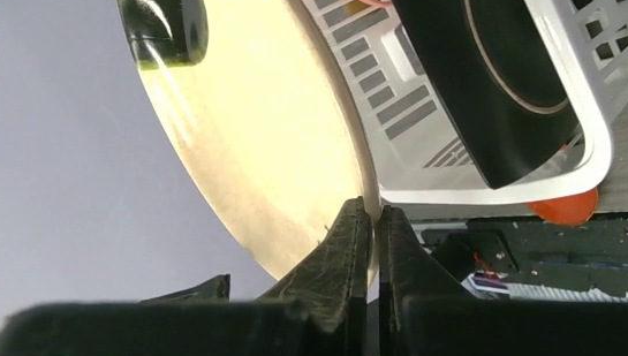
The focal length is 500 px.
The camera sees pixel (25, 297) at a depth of 33 inches.
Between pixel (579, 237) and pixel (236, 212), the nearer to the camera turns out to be pixel (236, 212).
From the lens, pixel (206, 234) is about 37 inches away.
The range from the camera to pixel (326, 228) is 7 inches.
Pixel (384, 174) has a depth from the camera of 21 inches.
